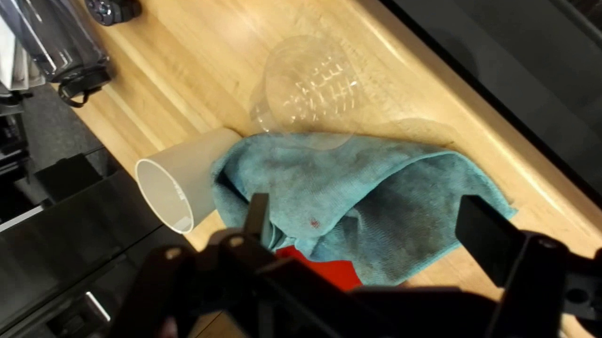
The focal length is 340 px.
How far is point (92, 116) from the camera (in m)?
0.697
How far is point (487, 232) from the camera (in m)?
0.136
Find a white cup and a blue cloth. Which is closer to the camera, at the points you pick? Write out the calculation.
White cup: at (172, 172), depth ≈ 35.6 cm
Blue cloth: at (364, 196), depth ≈ 28.2 cm
Compare the depths: 28.2 < 35.6
Closer: blue cloth
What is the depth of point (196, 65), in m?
0.430
